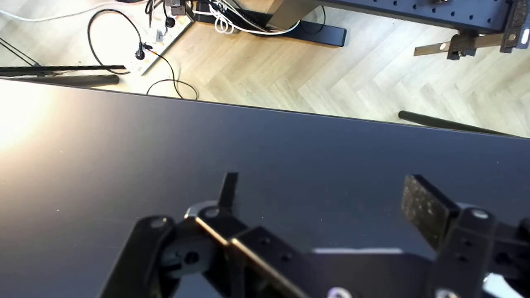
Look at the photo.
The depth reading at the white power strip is one hundred twenty-eight centimetres.
